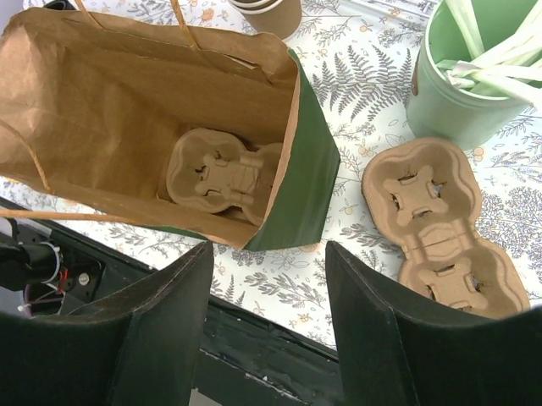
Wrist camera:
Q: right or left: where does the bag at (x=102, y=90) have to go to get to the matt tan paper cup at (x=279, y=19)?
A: right
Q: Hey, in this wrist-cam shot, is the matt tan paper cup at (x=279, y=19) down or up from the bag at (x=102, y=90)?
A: up
